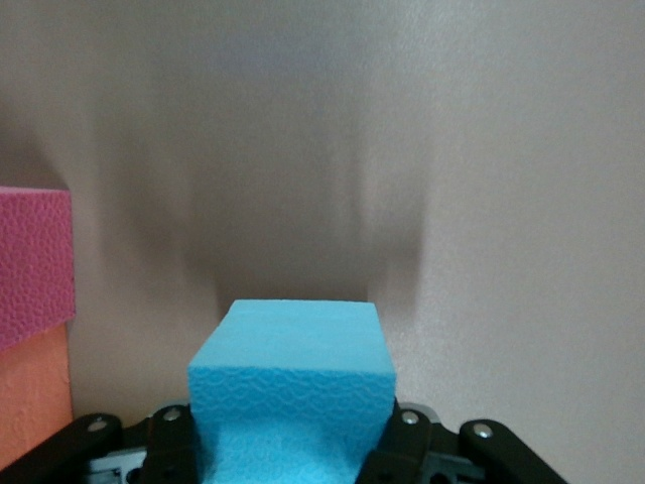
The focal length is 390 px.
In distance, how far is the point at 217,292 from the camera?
0.180 meters

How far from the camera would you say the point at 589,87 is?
0.523ft

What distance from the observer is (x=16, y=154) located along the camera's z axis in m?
0.173

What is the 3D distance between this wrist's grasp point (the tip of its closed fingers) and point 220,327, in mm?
53

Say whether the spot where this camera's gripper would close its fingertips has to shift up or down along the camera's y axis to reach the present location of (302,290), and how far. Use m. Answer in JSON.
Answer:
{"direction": "up", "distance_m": 0.042}

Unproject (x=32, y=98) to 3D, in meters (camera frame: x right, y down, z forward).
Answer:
(-0.128, -0.065, 0.169)

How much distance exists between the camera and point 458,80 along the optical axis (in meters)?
0.161

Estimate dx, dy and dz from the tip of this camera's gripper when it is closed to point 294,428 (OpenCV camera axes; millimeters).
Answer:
(2, -10, -53)

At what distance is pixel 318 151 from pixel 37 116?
0.125 meters

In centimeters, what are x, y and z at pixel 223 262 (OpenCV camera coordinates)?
(-4.6, 0.7, 17.7)

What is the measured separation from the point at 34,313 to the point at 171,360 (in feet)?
0.197

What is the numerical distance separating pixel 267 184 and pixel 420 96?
7.5cm

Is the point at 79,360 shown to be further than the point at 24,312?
Yes

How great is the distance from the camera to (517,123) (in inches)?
6.41

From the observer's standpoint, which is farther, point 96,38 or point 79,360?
point 79,360

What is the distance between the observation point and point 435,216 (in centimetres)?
17.0

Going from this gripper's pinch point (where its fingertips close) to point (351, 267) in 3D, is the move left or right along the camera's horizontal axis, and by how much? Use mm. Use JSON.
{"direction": "right", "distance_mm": 22}

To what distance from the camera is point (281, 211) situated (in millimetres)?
172

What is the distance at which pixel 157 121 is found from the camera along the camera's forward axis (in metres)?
0.168

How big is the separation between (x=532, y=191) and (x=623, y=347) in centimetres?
8.5

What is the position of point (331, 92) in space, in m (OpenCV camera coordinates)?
(0.002, -0.065, 0.164)

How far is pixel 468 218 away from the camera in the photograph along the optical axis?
0.558 ft

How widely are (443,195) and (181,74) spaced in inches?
4.86

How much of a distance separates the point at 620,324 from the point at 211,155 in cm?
19.8

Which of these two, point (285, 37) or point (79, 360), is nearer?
point (285, 37)
